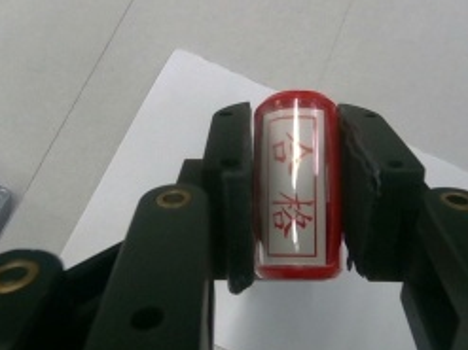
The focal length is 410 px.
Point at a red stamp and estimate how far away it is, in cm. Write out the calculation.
Position in the image: (296, 186)
Edges: (297, 91), (297, 279)
Apparent size = 279 - 91 = 188 px
Real size ≈ 4.7 cm
Distance = focal length * real size / apparent size = 410 * 4.7 / 188 = 10.2 cm
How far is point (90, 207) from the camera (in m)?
0.16
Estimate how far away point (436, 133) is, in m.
0.18
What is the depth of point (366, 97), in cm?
17.8
